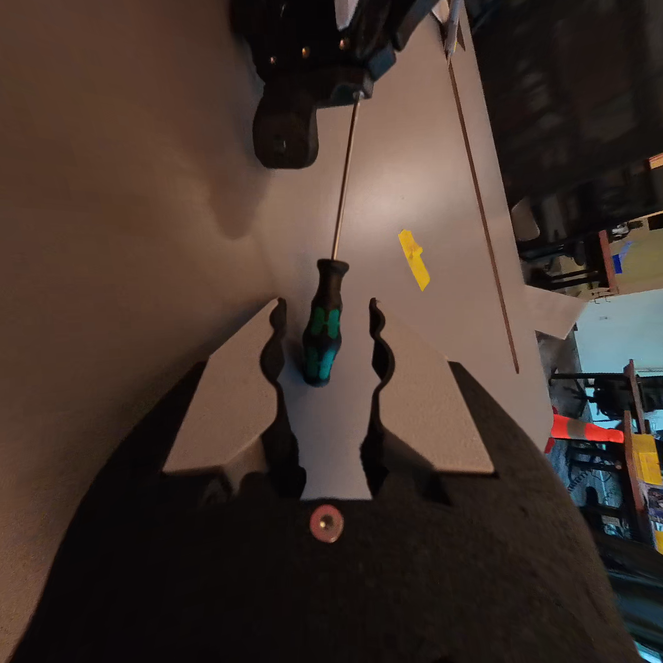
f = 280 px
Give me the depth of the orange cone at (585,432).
1194mm
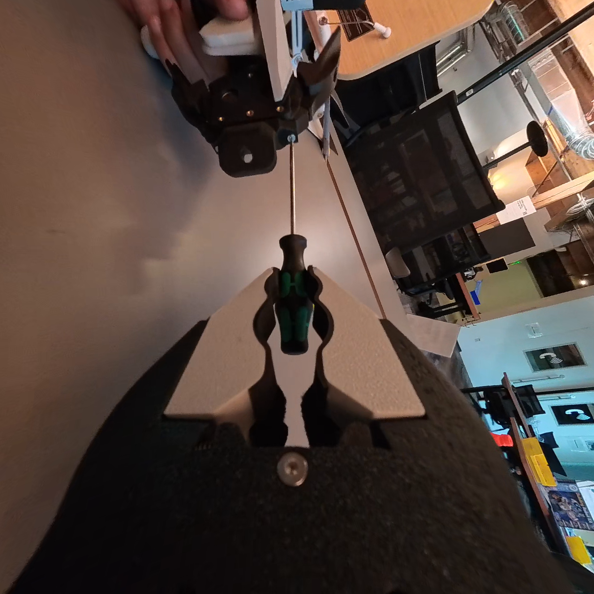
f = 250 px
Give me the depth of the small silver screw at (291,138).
171mm
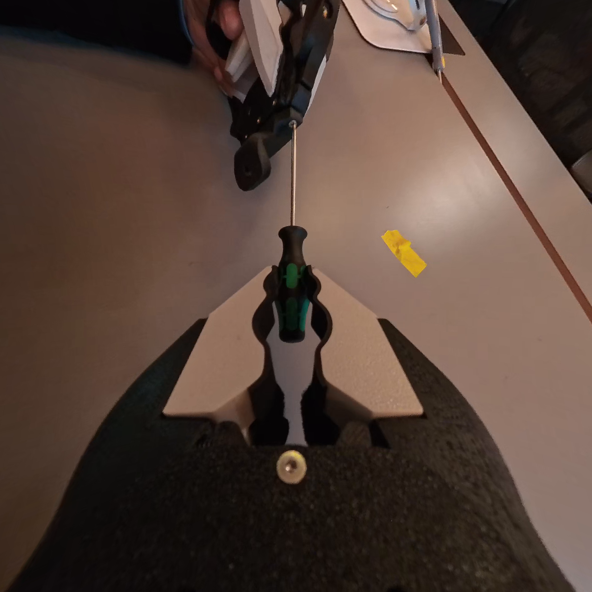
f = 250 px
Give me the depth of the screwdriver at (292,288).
138mm
